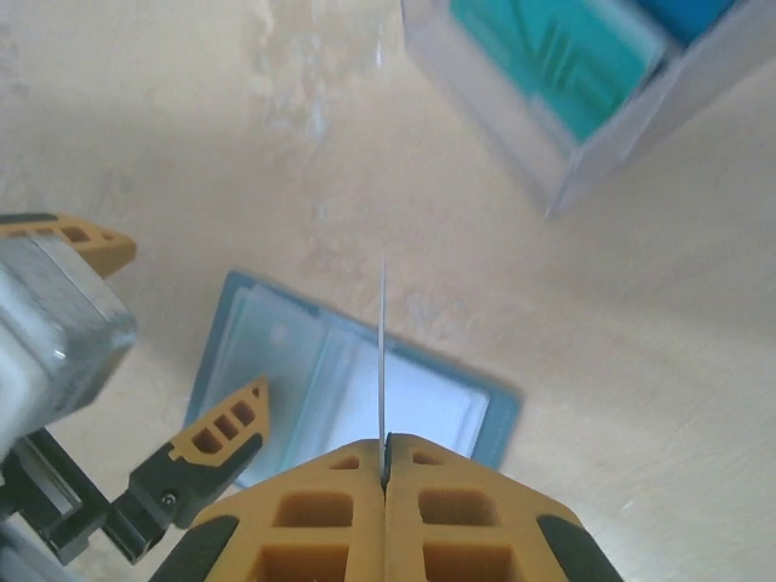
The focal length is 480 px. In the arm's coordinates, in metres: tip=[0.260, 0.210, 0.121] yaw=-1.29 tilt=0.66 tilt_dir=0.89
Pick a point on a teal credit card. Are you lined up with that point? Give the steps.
Teal credit card: at (577, 57)
Spot straight below the gripper: (501, 387)
Error right in the picture ≈ 0.034 m
Error up in the picture ≈ 0.107 m
Picture right, in the arm's axes = (cos(yaw), sin(yaw)) = (cos(-1.29), sin(-1.29)) = (0.277, -0.961)
Picture up, in the arm's axes = (-sin(yaw), cos(yaw)) = (0.961, 0.277)
Move = error right × picture right + error up × picture up = 0.034 × (0.277, -0.961) + 0.107 × (0.961, 0.277) = (0.112, -0.003) m
Target = tip + move = (0.260, 0.210) + (0.112, -0.003) = (0.372, 0.207) m
Length of the move = √(0.112² + (-0.003)²) = 0.112 m
Lined up (within 0.02 m)? 0.112 ≥ 0.02, so no
